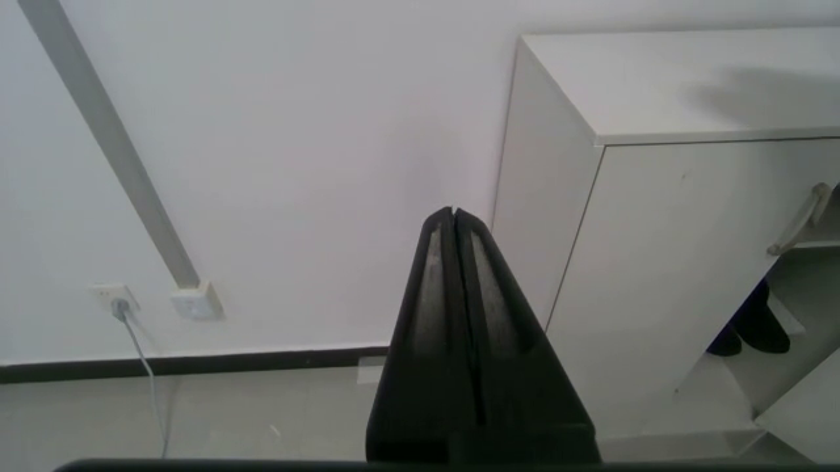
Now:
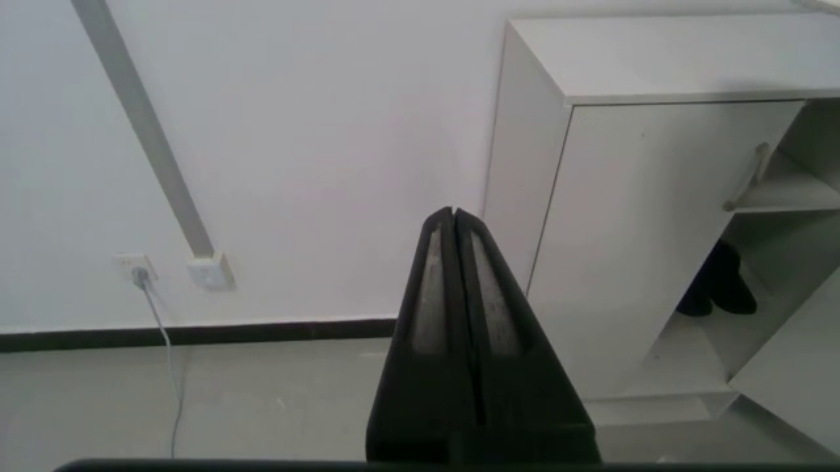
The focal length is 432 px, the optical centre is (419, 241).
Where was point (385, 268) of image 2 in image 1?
[383, 296]
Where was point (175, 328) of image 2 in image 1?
[158, 358]
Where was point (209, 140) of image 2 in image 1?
[190, 166]
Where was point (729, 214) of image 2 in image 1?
[773, 257]
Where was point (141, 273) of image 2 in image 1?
[121, 304]
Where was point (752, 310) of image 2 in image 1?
[785, 349]
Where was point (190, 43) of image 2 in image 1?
[166, 62]
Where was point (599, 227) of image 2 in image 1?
[626, 274]
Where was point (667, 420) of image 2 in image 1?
[686, 457]
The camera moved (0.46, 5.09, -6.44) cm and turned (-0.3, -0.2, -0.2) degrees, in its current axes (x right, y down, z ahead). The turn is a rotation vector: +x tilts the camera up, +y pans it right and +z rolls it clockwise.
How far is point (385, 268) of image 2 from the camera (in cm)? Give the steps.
In image 1: (383, 296)
Lens distortion: small
Without the rotation = (383, 296) rotated by (0.3, 0.2, 0.2) degrees = (384, 294)
Disparity in y = 294 - 268 = 26 px
Pixels from centre = 294 - 241 = 53 px
Depth = (focal length * move down - pixels from centre * move ahead) / disparity = (432 * 5.09 - 53 * (-6.44)) / 26 = (2198.88 - (-341.32)) / 26 = 2540.2 / 26 = 97.7 cm
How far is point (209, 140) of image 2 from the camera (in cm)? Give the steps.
In image 1: (190, 166)
Lens distortion: small
Without the rotation = (190, 166) rotated by (0.3, 0.2, 0.2) degrees = (192, 163)
Disparity in y = 163 - 140 = 23 px
Pixels from centre = 163 - 241 = -78 px
Depth = (focal length * move down - pixels from centre * move ahead) / disparity = (432 * 5.09 - (-78) * (-6.44)) / 23 = (2198.88 - 502.32) / 23 = 1696.56 / 23 = 73.8 cm
